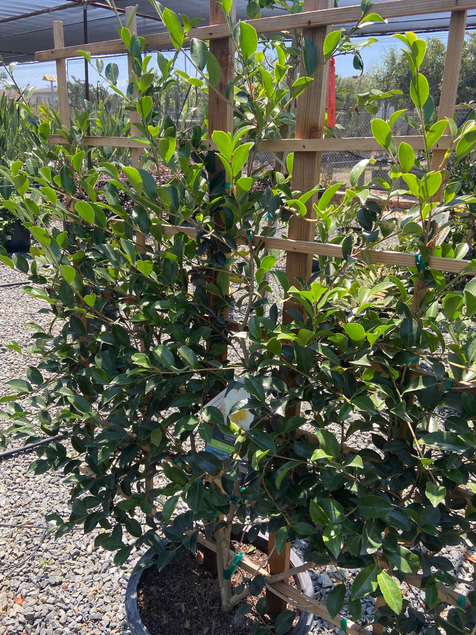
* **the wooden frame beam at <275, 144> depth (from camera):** 162 cm
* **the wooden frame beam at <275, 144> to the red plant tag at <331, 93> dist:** 23 cm
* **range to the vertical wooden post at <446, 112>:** 143 cm
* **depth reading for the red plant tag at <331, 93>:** 174 cm
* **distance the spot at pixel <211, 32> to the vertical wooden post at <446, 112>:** 55 cm
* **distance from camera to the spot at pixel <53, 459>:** 183 cm
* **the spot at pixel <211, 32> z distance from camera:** 165 cm
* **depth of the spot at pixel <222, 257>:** 170 cm
